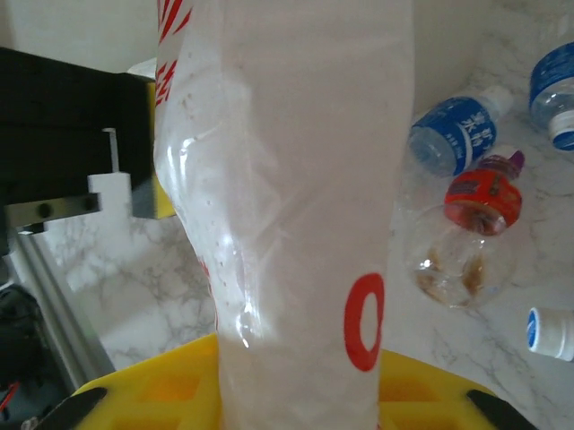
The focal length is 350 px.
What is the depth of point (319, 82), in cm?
5.3
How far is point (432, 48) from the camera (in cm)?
33.4
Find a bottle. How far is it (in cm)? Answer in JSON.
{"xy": [455, 133], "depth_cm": 29.7}
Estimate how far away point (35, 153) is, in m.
0.13
